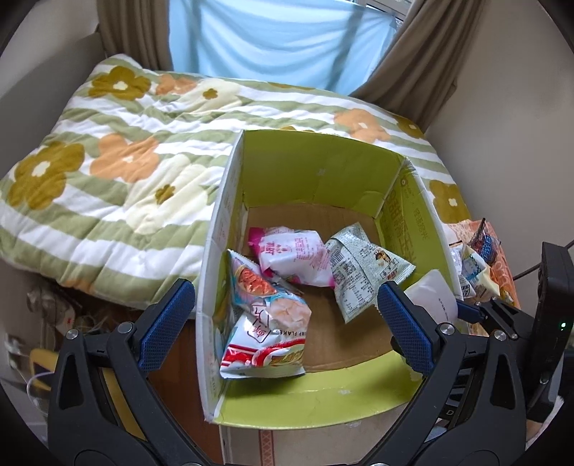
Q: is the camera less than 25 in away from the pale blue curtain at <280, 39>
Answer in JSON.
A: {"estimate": false}
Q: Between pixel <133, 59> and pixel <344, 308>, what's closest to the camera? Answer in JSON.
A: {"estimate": "pixel <344, 308>"}
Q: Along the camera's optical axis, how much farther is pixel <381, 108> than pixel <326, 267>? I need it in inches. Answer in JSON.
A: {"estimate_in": 32.9}
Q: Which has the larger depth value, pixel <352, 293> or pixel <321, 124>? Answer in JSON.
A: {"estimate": "pixel <321, 124>"}
